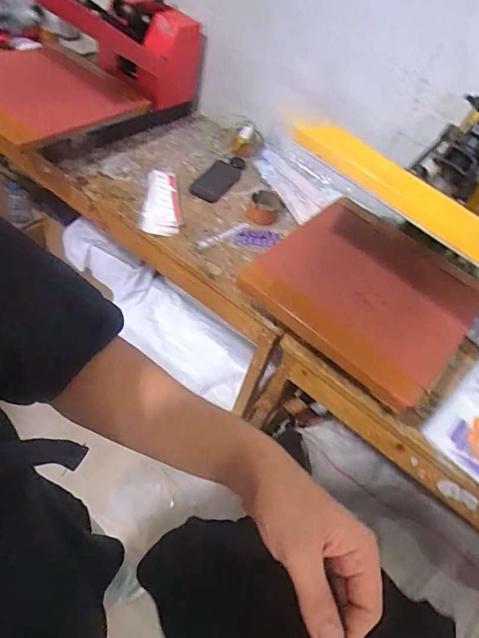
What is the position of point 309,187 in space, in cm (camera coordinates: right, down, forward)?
(18.9, -35.4, 119.9)

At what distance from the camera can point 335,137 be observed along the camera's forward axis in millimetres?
638

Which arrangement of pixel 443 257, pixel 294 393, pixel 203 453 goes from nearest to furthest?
pixel 203 453
pixel 443 257
pixel 294 393

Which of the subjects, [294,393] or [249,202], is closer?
[249,202]

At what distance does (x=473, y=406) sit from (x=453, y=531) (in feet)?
1.881

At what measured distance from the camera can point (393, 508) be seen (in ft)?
4.426

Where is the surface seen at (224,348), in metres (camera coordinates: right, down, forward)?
(-0.048, 0.096, 1.464)

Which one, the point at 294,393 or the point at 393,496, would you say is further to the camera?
the point at 294,393

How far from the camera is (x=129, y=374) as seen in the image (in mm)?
402

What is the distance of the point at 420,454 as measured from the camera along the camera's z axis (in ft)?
2.807

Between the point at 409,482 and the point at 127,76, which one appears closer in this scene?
the point at 127,76

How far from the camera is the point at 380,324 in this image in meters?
0.777

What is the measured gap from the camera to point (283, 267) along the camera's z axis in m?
0.922

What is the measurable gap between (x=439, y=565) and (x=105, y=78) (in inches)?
64.17

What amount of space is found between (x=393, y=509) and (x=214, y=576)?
0.995 metres

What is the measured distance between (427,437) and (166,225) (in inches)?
27.29

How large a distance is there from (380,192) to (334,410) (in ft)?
1.636

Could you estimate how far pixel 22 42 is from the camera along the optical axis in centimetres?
128.0

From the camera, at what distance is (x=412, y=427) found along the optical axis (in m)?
0.837

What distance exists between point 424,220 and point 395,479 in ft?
3.255

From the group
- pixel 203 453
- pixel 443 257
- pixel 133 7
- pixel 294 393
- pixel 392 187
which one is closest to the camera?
pixel 203 453

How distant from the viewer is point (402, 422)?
2.743 ft

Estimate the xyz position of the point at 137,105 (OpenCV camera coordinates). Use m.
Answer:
(-0.253, -0.533, 1.114)
